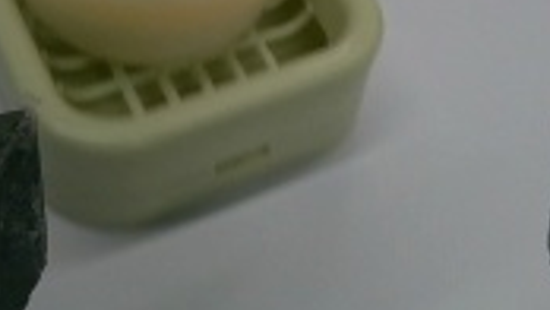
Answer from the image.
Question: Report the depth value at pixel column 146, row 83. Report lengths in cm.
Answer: 15.2

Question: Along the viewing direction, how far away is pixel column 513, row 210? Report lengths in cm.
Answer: 17.2

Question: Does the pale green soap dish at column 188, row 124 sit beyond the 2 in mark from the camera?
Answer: Yes.

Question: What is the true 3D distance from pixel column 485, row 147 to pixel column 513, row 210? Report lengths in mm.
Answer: 18

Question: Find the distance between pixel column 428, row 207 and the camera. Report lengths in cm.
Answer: 16.8

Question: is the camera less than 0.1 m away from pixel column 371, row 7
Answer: No.

